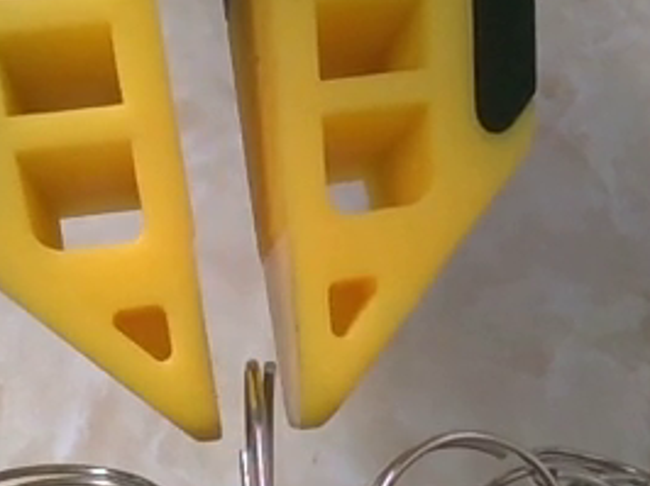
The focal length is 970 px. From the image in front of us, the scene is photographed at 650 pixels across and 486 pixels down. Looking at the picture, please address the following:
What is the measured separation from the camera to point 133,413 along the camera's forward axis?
25.3cm

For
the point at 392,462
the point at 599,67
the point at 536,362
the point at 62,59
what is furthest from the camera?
the point at 599,67

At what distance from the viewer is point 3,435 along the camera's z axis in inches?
9.70

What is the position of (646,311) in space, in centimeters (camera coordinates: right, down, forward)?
(9.4, 2.0, 28.8)

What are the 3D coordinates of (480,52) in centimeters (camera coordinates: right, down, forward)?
(1.5, -1.9, 9.5)

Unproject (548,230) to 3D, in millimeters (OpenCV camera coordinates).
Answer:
(69, -4, 302)

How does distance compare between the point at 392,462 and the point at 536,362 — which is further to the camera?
the point at 536,362

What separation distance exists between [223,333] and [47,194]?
0.572ft

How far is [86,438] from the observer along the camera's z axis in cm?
24.8

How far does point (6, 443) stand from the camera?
245 mm

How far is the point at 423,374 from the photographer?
0.269 metres

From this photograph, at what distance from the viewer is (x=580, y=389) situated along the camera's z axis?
271 millimetres

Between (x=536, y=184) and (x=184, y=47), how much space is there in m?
0.128

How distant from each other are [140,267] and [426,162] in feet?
0.099

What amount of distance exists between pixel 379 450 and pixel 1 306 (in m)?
0.112

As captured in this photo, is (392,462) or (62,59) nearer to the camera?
(62,59)

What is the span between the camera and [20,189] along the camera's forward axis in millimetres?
88

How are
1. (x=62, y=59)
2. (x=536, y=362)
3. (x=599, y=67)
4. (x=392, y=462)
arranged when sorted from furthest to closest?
(x=599, y=67)
(x=536, y=362)
(x=392, y=462)
(x=62, y=59)

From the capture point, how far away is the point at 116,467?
24.5 centimetres

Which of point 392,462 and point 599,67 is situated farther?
point 599,67

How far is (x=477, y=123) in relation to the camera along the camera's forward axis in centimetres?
9.6

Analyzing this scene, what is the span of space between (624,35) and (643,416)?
154mm

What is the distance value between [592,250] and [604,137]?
0.048 m
